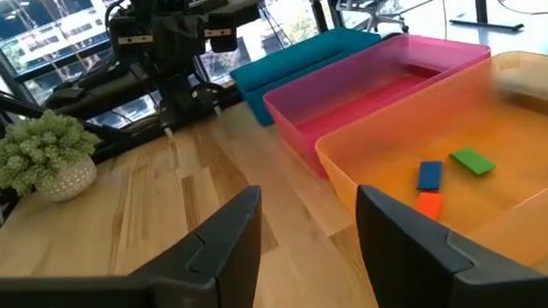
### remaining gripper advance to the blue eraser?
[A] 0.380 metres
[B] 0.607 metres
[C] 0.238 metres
[C]

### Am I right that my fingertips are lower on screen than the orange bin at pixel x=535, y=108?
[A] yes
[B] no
[A]

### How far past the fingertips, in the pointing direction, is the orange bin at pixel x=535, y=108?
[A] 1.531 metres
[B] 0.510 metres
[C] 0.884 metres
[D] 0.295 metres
[D]

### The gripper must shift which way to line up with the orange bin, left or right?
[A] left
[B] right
[B]

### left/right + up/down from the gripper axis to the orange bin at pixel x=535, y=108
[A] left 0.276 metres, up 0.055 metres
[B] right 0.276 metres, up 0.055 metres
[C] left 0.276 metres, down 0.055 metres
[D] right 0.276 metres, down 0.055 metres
[D]

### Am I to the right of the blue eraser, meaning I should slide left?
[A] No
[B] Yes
[A]

